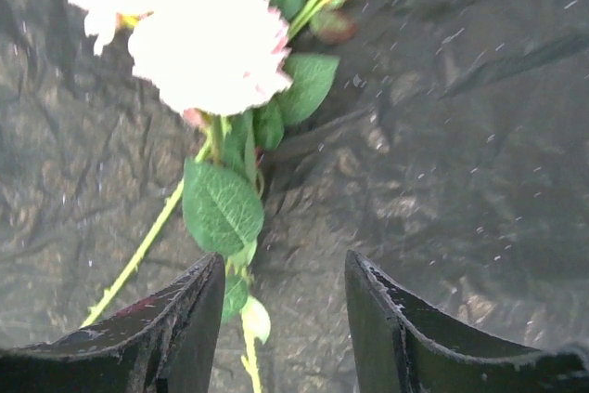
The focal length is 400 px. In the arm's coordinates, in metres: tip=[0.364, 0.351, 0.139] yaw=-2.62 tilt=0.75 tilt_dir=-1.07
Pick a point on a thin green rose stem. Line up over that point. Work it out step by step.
Thin green rose stem: pixel (172, 200)
Spot straight below the gripper: (284, 210)
Error right in the picture ≈ -0.075 m
Error up in the picture ≈ 0.008 m
Picture right, in the arm's axes = (cos(yaw), sin(yaw)) = (cos(-2.62), sin(-2.62)) = (-0.867, -0.498)
Picture up, in the arm's axes = (-sin(yaw), cos(yaw)) = (0.498, -0.867)
Move = error right · picture right + error up · picture up = -0.075 · (-0.867, -0.498) + 0.008 · (0.498, -0.867) = (0.069, 0.030) m
New position = tip + move = (0.364, 0.351) + (0.069, 0.030) = (0.433, 0.381) m
Distance to move = √(0.069² + 0.030²) = 0.075 m
Lined up already (within 0.02 m)? 0.075 ≥ 0.02, so no
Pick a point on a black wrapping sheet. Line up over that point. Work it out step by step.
Black wrapping sheet: pixel (484, 163)
Spot straight below the gripper: (284, 210)
Error right in the picture ≈ 0.133 m
Error up in the picture ≈ 0.033 m
Picture right, in the arm's axes = (cos(yaw), sin(yaw)) = (cos(-2.62), sin(-2.62)) = (-0.867, -0.498)
Picture up, in the arm's axes = (-sin(yaw), cos(yaw)) = (0.498, -0.867)
Move = error right · picture right + error up · picture up = 0.133 · (-0.867, -0.498) + 0.033 · (0.498, -0.867) = (-0.099, -0.095) m
New position = tip + move = (0.364, 0.351) + (-0.099, -0.095) = (0.265, 0.256) m
Distance to move = √((-0.099)² + (-0.095)²) = 0.137 m
Lined up already (within 0.02 m)? 0.137 ≥ 0.02, so no
